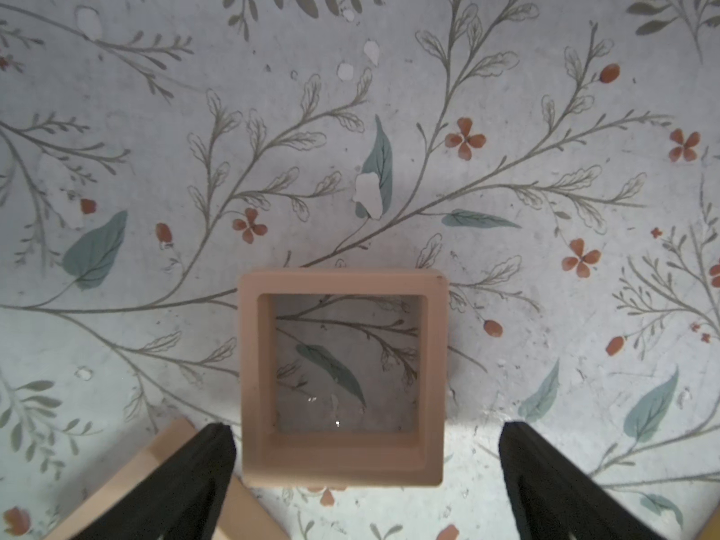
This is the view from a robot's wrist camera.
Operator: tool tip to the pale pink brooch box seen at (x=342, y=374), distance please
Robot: 2.7 cm away.
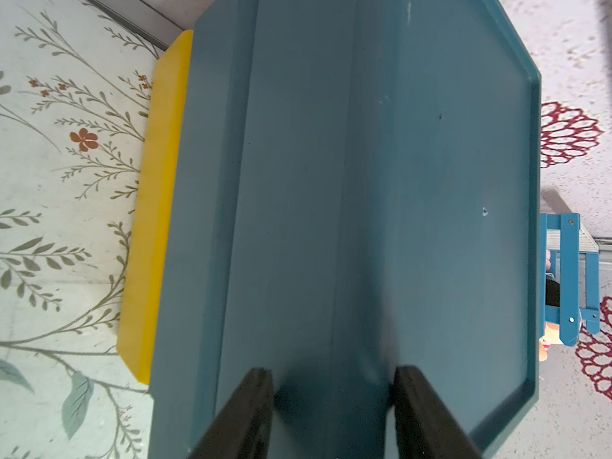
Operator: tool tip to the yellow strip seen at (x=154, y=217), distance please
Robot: 14.5 cm away.
